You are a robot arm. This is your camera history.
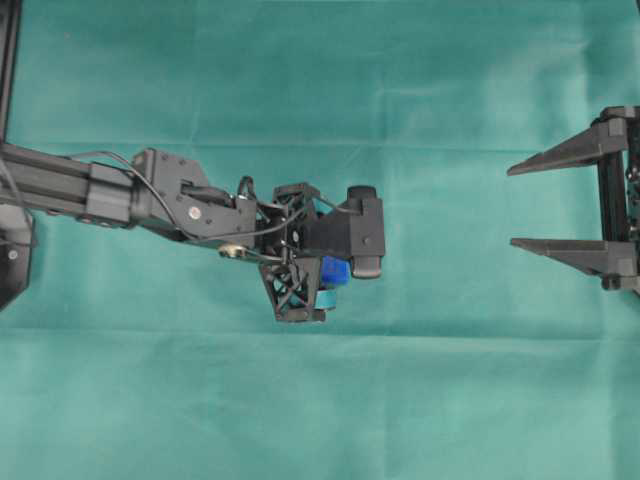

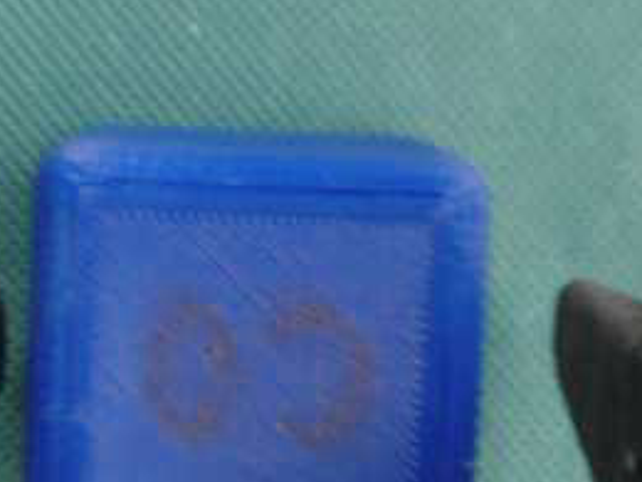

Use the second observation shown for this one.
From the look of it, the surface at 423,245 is 133 mm from the camera.
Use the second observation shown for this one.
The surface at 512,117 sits 171 mm from the camera.
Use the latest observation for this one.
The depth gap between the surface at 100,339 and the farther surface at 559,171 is 39 mm.
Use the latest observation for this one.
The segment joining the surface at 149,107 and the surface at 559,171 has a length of 45 mm.
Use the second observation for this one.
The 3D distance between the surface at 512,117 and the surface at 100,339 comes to 59 mm.
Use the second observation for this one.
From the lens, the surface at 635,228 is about 173 mm away.
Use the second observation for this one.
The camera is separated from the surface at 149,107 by 168 mm.
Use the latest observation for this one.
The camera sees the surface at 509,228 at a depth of 171 mm.
